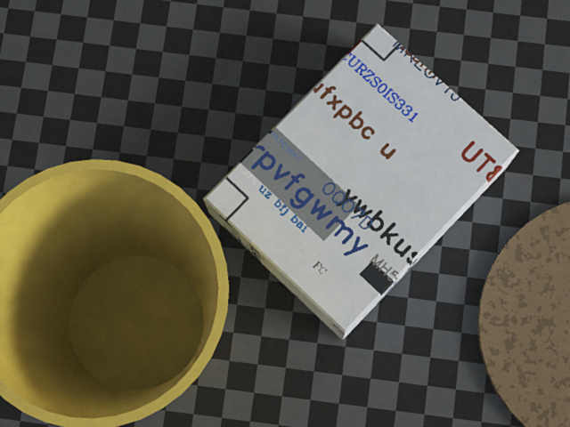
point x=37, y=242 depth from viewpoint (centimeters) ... 37.9
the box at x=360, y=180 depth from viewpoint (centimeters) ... 41.2
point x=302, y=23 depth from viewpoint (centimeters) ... 45.3
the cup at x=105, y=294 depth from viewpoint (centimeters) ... 43.1
